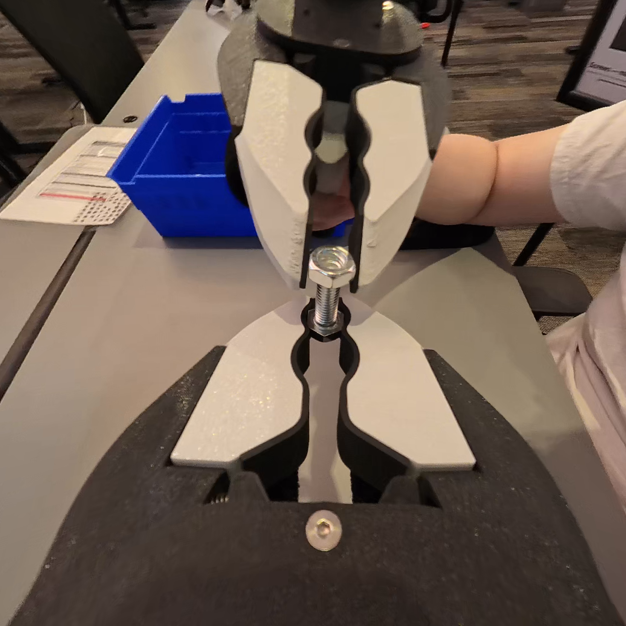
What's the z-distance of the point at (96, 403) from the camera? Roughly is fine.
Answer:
32 centimetres
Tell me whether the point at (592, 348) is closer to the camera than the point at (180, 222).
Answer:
Yes
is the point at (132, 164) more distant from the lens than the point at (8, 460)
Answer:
Yes
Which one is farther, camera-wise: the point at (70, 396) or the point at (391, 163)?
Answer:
The point at (70, 396)
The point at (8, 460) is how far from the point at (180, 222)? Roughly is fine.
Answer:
31 centimetres
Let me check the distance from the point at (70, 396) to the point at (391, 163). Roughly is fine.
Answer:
38 centimetres
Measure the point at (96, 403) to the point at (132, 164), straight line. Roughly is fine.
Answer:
29 centimetres
